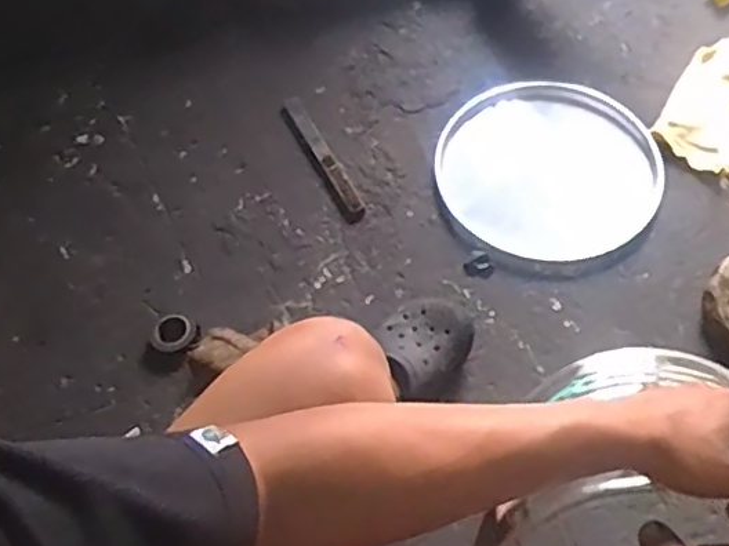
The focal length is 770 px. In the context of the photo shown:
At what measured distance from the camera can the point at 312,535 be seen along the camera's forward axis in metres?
0.386

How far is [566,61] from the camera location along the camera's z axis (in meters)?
1.198

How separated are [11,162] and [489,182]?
0.674 m

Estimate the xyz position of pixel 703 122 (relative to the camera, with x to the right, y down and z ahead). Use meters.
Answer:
(0.483, -0.215, 1.080)

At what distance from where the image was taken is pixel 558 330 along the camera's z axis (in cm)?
96.2

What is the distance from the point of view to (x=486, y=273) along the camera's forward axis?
0.993 metres

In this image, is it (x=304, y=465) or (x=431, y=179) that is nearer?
(x=304, y=465)

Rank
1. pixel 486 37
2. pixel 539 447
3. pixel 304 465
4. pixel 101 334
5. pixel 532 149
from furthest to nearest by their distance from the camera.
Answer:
1. pixel 486 37
2. pixel 532 149
3. pixel 101 334
4. pixel 539 447
5. pixel 304 465

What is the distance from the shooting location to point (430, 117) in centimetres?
112.1

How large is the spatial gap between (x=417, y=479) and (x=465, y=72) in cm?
89.5

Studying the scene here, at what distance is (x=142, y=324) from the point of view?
98.7 centimetres

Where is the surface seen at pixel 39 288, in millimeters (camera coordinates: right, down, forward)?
(-422, 21, 1015)

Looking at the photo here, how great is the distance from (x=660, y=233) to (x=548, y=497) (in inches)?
24.65

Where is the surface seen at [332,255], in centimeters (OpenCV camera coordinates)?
(-4.3, -2.3, 103.0)

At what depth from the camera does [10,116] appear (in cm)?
115.1

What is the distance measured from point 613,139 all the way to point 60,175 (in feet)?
2.574

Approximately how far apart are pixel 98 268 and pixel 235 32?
1.505ft

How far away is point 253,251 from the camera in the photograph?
1043 mm

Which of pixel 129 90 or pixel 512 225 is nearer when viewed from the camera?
pixel 512 225

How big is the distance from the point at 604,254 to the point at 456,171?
0.232 meters

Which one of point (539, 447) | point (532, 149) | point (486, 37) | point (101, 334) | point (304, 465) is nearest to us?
point (304, 465)

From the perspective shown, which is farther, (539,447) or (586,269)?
(586,269)

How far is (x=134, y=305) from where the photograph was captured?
3.277 ft
